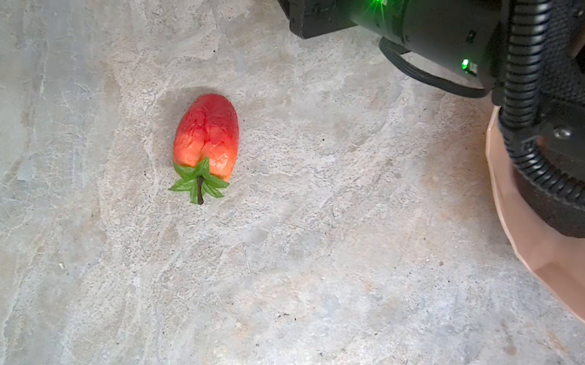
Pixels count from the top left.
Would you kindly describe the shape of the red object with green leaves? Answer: Rounded and oval
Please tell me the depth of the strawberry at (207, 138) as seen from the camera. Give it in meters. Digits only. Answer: 0.266
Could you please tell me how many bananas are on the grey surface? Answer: None, there are no bananas
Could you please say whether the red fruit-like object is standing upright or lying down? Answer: It is lying down on the grey surface.
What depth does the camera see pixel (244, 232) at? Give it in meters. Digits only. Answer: 0.317
